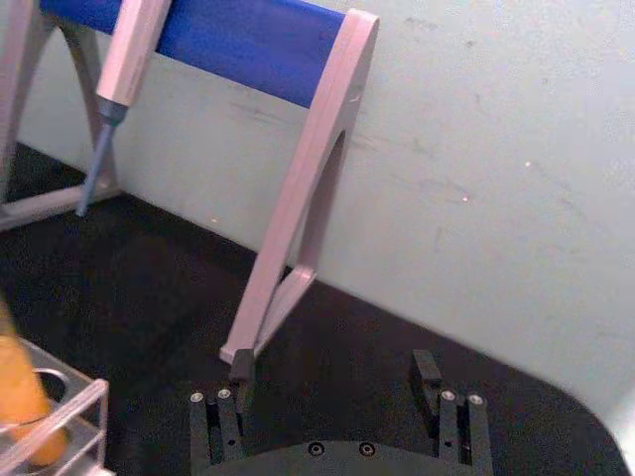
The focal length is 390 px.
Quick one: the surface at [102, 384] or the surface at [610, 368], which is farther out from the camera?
The surface at [610, 368].

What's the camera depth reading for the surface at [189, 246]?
44.4 centimeters.

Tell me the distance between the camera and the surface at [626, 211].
34.3 centimeters.

